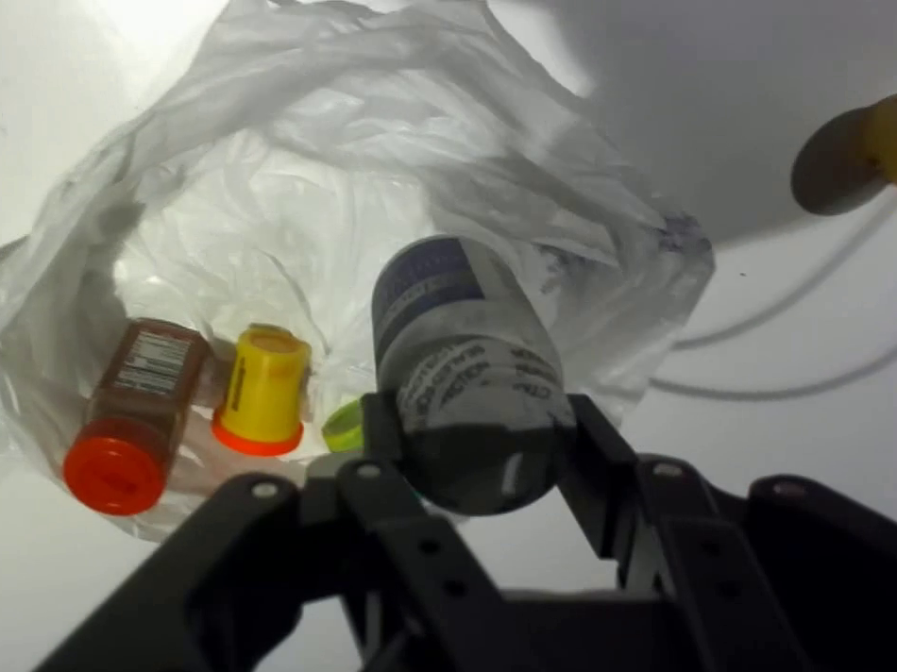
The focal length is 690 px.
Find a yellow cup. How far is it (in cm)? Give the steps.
Pixel: (265, 389)
Endpoints: (249, 455), (288, 330)
Apparent span = √((288 − 249)² + (455 − 330)²) = 131 px
Actual span ≈ 7.0 cm
Depth = focal length × actual span / apparent span = 690 × 7.0 / 131 = 36.9 cm
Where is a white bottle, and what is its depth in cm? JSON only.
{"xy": [439, 303], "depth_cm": 16.7}
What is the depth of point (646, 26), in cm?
31.2
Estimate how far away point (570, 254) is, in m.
0.35
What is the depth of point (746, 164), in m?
0.34
